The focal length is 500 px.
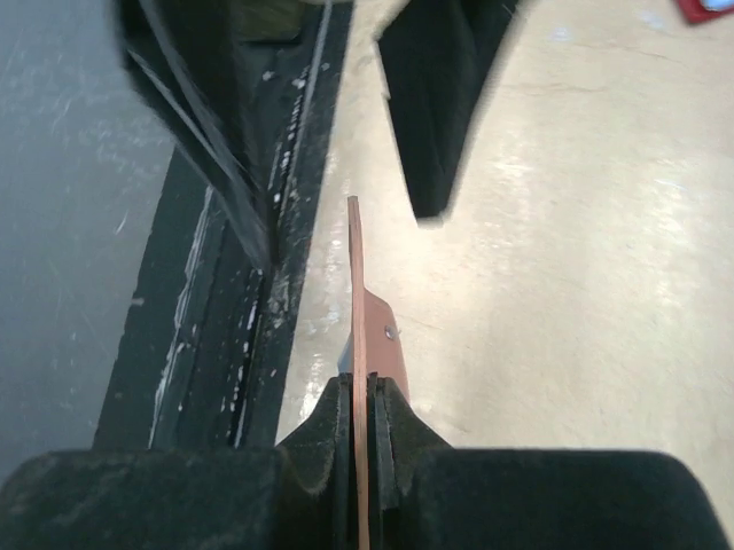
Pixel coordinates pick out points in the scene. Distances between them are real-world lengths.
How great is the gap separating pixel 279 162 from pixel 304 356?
171mm

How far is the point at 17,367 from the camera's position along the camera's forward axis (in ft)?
1.40

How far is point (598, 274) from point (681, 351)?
7.3 centimetres

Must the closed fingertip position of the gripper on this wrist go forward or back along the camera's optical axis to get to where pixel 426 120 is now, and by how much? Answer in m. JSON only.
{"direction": "forward", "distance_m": 0.027}

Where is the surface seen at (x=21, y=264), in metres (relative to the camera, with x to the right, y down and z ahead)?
(-0.318, -0.010, 0.455)

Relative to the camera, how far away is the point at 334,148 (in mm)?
428

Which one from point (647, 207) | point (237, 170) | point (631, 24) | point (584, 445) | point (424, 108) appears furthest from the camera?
point (631, 24)

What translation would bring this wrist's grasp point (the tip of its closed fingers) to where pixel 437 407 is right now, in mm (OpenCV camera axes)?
(51, 57, 207)

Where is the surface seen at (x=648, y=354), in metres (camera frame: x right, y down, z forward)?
(0.191, 0.054, 0.333)

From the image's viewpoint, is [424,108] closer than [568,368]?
Yes

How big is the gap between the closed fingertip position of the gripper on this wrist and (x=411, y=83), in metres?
0.11

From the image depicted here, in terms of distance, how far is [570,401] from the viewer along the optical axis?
33.5 cm

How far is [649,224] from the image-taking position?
1.164 feet

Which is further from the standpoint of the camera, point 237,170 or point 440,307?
point 440,307

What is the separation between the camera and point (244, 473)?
0.04 metres

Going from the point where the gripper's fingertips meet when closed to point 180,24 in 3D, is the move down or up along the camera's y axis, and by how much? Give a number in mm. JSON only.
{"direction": "up", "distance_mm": 92}

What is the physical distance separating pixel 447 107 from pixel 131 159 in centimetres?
39.0

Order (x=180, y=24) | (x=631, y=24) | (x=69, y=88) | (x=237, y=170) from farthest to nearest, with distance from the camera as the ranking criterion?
(x=69, y=88)
(x=631, y=24)
(x=237, y=170)
(x=180, y=24)

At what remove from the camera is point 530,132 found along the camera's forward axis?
1.289ft

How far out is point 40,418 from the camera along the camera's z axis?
0.41 metres

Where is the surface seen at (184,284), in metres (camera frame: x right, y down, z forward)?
(-0.152, 0.008, 0.414)

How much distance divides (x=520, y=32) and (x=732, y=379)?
310 mm

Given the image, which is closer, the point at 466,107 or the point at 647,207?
the point at 466,107

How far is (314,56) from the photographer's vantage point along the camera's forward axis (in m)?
0.46

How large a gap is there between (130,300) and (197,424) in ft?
0.40

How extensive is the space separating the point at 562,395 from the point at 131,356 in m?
0.33

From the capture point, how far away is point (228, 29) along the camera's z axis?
4.41 inches
